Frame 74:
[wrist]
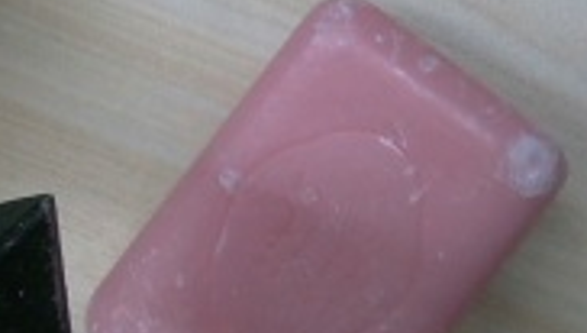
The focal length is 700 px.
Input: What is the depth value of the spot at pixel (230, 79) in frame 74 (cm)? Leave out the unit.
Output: 14.9
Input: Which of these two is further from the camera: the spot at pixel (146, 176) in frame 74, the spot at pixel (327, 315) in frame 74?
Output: spot at pixel (146, 176) in frame 74
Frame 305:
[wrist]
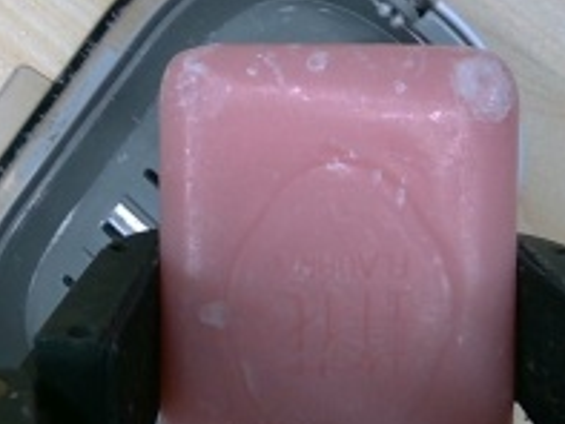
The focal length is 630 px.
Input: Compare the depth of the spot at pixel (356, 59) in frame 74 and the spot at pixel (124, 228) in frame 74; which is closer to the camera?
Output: spot at pixel (356, 59) in frame 74
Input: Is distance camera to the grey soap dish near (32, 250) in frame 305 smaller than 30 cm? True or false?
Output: true
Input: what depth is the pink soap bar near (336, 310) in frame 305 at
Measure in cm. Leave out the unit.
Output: 7.5
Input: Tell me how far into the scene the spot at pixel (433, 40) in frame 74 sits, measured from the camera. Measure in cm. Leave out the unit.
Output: 14.3
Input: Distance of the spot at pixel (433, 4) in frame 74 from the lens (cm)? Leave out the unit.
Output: 14.3
